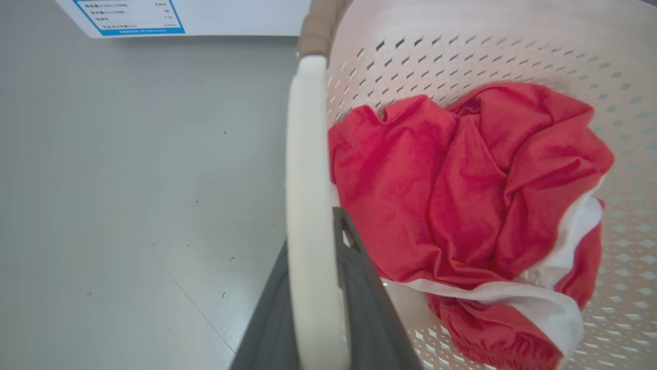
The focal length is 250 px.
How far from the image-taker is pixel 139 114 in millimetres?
196

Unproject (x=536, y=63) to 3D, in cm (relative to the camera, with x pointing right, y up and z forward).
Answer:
(16.1, 10.2, 18.6)

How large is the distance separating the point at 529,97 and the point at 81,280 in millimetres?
373

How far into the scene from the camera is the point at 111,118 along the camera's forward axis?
0.626 ft

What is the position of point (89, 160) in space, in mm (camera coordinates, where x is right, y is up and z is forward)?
(-181, 26, 185)

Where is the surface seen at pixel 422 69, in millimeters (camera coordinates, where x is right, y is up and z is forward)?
(70, 93, 183)

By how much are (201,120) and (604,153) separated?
1.010 ft

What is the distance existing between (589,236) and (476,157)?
0.09 meters

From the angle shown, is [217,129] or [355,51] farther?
[217,129]

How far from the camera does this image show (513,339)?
14.8cm

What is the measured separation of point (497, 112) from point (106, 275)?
1.070 feet

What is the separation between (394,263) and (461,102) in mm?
146

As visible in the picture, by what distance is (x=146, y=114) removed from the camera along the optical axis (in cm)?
19.8

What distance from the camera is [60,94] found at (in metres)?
0.18

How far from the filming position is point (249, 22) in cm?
21.5

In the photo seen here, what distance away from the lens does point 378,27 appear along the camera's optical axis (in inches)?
5.62

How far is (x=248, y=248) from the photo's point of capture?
0.678ft

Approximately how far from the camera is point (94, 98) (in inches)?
7.44

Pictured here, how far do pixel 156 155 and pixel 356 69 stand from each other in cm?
16.6
